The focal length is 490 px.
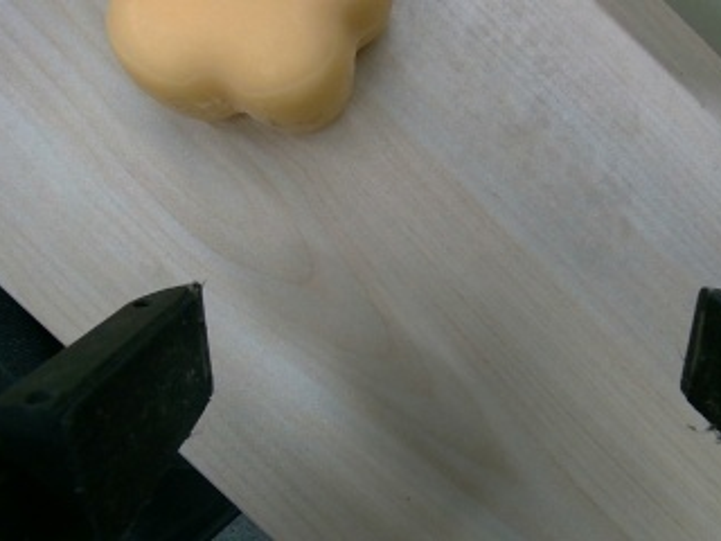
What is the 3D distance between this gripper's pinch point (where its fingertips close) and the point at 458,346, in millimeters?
28

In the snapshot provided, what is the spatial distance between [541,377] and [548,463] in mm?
25

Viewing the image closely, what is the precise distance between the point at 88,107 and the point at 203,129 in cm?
3.2

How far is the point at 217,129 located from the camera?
135 mm

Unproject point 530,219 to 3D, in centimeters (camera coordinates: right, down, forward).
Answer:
(4.7, -1.4, 13.1)

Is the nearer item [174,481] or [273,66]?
[273,66]

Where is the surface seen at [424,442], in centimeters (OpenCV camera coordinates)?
(1.8, 4.8, 13.6)

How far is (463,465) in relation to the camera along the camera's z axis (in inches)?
5.35

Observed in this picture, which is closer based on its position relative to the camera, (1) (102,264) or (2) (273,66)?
(2) (273,66)

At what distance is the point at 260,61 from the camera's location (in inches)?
4.07

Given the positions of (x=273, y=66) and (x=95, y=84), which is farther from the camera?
(x=95, y=84)

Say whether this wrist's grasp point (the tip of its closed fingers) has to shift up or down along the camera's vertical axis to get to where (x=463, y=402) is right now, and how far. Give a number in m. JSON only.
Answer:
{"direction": "down", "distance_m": 0.030}

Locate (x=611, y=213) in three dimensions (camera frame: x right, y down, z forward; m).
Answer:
(0.069, -0.016, 0.129)

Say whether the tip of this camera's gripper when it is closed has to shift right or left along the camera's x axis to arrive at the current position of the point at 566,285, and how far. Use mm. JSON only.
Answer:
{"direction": "right", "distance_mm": 39}

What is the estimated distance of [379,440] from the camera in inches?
5.40

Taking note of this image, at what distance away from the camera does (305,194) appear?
13.5cm

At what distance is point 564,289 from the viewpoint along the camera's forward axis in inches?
5.16

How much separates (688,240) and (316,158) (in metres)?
0.105

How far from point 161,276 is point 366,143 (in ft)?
0.219

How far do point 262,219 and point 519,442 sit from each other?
95 mm

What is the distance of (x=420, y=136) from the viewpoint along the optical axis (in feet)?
0.433

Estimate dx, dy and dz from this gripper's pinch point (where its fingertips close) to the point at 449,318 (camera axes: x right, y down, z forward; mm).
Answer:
(7, 7, 23)

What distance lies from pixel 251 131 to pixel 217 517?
0.355 ft

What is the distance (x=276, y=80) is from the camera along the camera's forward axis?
0.104 meters

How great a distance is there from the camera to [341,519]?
139mm
